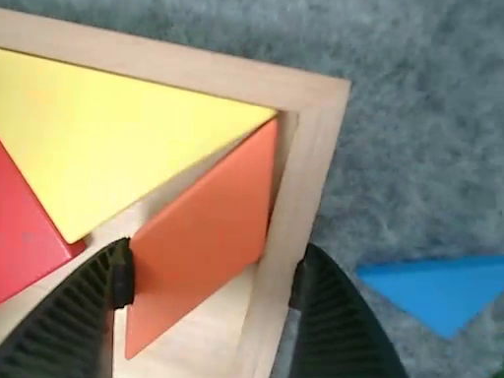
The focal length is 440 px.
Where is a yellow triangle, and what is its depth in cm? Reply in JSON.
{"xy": [95, 136], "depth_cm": 12.3}
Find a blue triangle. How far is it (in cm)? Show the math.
Position in the image: (441, 288)
Edges: (432, 259), (436, 333)
Size in the image = √((436 − 432)² + (333 − 259)²) = 74 px
Actual size ≈ 2.3 cm
Depth = focal length × actual size / size in the image = 440 × 2.3 / 74 = 13.7 cm
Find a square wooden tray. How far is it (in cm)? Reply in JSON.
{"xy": [127, 56], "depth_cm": 11.5}
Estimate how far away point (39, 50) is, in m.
0.119
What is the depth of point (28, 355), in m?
0.082
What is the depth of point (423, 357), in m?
0.148
